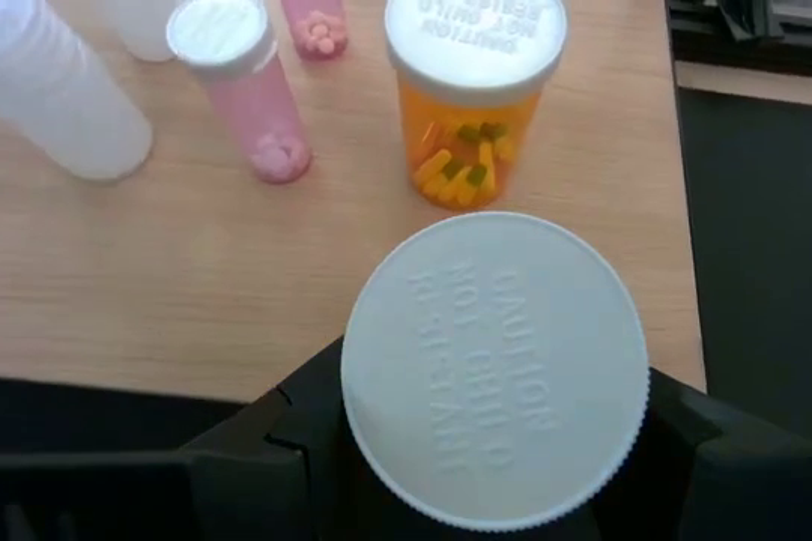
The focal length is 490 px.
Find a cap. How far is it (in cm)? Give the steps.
Pixel: (495, 365)
Edge pixels: (342, 371), (647, 371)
Size in the image = 647 − 342 = 305 px
Actual size ≈ 4.5 cm
Distance = focal length × actual size / size in the image = 490 × 4.5 / 305 = 7.2 cm
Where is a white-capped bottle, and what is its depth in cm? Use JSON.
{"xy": [24, 60], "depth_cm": 13.0}
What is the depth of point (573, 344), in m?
0.07
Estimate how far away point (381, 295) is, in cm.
7.8
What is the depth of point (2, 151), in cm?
18.9
